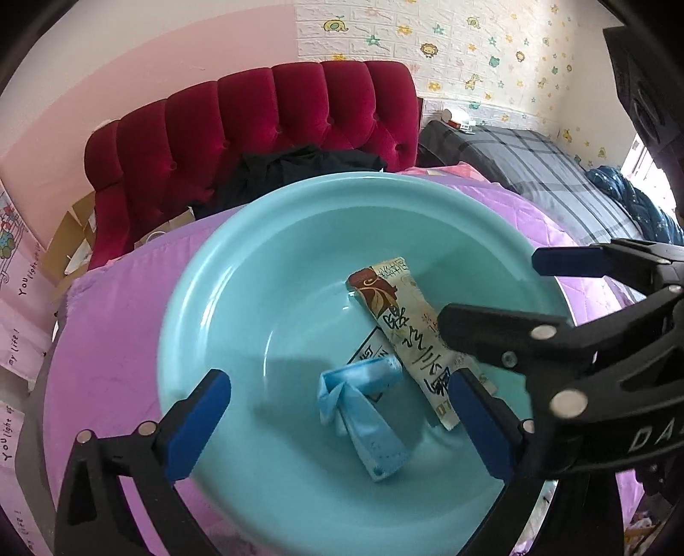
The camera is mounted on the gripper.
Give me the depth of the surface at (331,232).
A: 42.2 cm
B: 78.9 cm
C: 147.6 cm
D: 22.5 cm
D: 22.5 cm
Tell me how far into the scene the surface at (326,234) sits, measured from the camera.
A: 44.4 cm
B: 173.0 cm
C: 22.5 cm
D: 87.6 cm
C: 22.5 cm
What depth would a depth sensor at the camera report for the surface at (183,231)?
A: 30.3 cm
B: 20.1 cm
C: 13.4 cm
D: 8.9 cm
A: 30.3 cm
